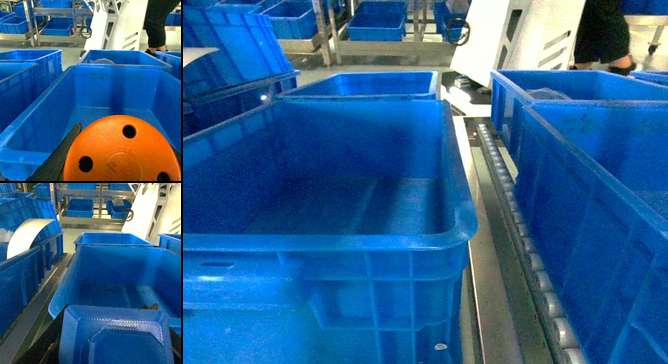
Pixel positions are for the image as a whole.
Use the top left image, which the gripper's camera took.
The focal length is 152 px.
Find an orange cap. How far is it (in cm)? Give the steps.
Pixel: (122, 150)
Edge pixels: (69, 148), (172, 148)
Span in the image = 172 − 69 = 103 px
Physical span ≈ 4.3 cm
Distance from the camera = focal length × physical span / span in the image = 152 × 4.3 / 103 = 6.3 cm
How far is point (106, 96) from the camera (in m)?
0.56
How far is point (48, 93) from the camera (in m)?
0.29
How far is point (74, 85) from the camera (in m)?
0.54
